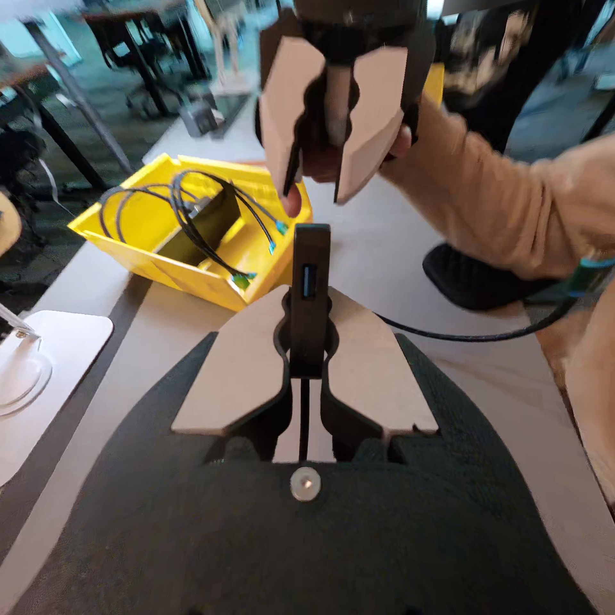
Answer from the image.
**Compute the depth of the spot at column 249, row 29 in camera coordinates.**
3995 mm

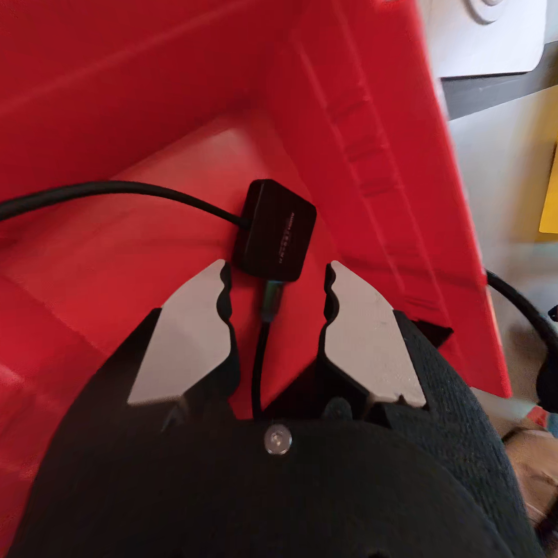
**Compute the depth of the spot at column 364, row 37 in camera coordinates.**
98 mm

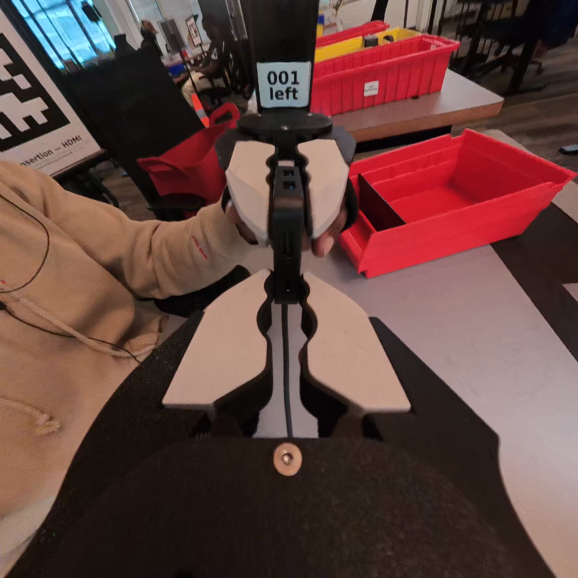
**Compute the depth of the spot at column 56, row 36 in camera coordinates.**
3844 mm

